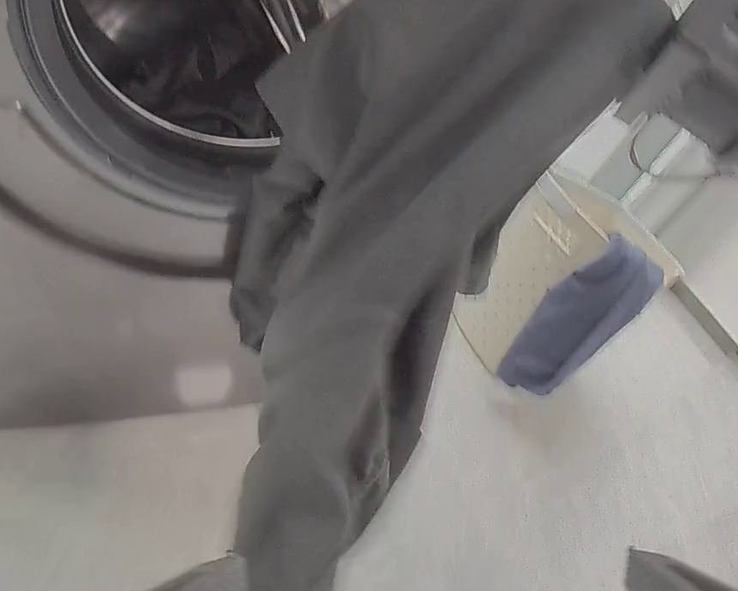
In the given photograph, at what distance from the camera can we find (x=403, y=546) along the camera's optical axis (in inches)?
19.85

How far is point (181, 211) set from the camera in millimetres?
316

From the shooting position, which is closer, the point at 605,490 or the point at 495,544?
the point at 495,544

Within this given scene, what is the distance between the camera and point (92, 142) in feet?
0.822

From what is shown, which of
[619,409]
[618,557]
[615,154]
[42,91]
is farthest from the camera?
[615,154]

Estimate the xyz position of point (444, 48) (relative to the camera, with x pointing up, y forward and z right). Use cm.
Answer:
(11.0, 18.3, 3.1)

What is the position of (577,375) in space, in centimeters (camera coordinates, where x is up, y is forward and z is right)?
(-19.1, 100.3, 50.5)

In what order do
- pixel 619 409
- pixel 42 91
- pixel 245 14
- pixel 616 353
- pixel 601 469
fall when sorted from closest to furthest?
pixel 42 91, pixel 245 14, pixel 601 469, pixel 619 409, pixel 616 353

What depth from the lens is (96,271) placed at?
31.5 cm

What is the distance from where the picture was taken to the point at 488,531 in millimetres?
571

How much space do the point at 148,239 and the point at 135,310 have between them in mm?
74

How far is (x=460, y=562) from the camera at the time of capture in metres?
0.515

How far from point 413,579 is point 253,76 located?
58.0 centimetres

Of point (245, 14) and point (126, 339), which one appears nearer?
point (126, 339)

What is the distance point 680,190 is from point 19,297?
2281 millimetres

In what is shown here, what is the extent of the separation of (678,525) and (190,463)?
96.8 centimetres

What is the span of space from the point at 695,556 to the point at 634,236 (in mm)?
738

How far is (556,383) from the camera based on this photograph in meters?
0.693

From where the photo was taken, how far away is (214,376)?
1.547ft

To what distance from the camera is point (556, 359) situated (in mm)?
686

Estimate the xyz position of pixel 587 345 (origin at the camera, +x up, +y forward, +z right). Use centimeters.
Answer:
(-7.6, 65.8, 34.8)

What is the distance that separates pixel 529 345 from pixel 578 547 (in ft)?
1.148
